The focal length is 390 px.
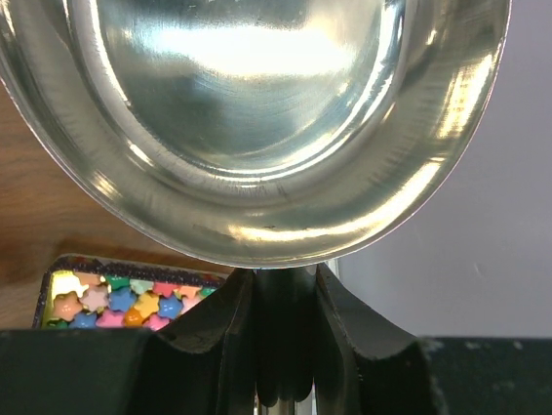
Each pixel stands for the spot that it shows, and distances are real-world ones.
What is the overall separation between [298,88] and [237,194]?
3.9 cm

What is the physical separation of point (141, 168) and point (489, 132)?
25.3cm

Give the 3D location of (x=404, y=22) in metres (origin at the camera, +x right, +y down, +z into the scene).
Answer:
(0.040, -0.058, 0.120)

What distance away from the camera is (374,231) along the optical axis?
0.108m

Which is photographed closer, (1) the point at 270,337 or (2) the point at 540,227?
(1) the point at 270,337

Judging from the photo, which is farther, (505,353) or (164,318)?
(164,318)

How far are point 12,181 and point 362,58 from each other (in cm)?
31.6

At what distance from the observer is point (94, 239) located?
348 millimetres

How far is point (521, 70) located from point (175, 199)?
0.243m

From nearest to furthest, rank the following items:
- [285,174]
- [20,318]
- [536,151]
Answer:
[285,174], [536,151], [20,318]

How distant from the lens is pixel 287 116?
0.403 feet

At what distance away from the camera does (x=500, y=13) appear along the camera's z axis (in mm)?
104

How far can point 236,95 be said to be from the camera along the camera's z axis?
0.118m

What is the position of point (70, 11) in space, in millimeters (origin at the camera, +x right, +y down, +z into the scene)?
(-52, -49, 99)

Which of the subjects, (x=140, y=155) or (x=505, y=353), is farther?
(x=140, y=155)

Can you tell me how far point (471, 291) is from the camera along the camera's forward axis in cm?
30.8

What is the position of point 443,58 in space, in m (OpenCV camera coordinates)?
(0.051, -0.046, 0.116)

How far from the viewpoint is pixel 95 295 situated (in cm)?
33.3

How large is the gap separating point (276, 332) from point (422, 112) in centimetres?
8.0

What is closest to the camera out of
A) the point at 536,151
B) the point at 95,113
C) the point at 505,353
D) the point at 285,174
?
the point at 505,353

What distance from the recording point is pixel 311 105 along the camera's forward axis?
12.4 cm

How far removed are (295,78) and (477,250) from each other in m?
0.243

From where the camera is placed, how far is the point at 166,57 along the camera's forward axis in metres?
0.110
